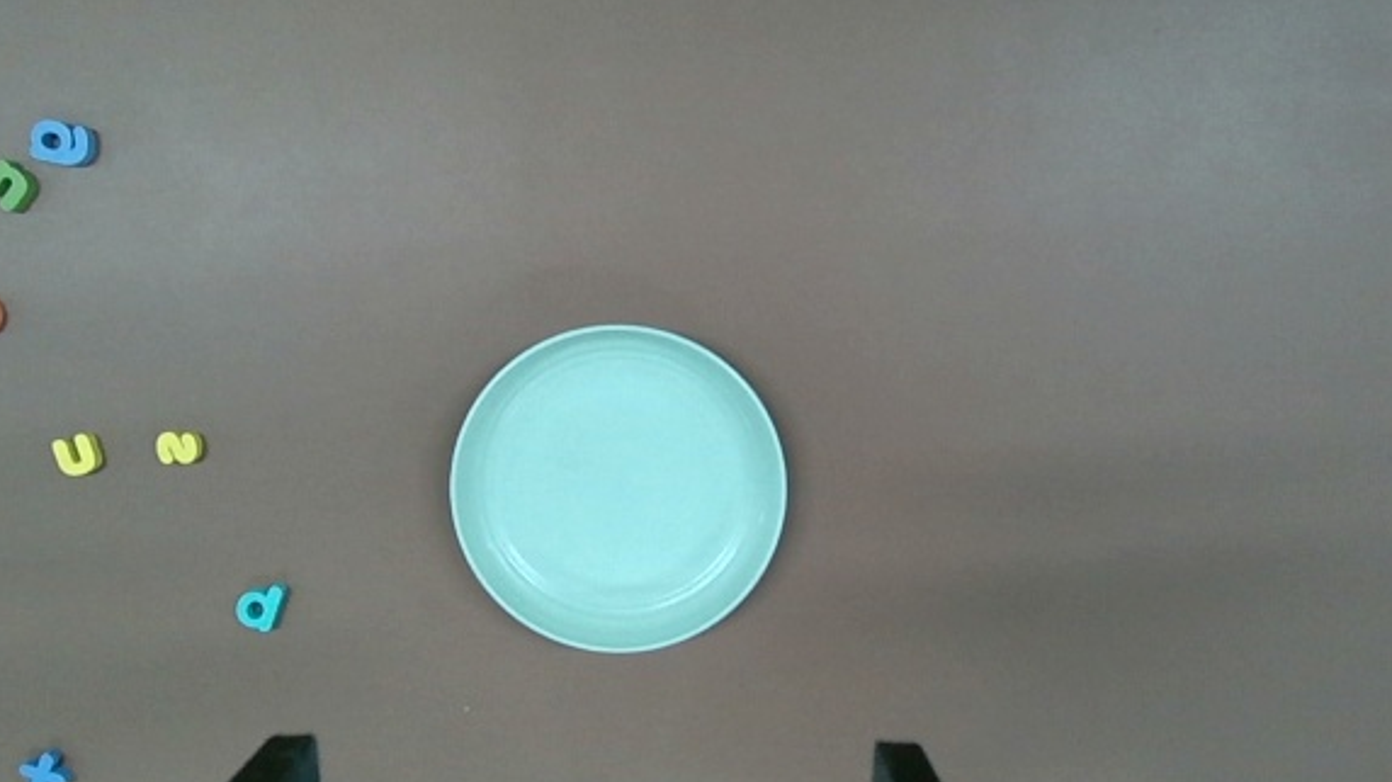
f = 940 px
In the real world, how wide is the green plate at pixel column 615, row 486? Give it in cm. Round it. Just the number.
20

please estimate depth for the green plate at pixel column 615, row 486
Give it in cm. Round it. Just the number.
57

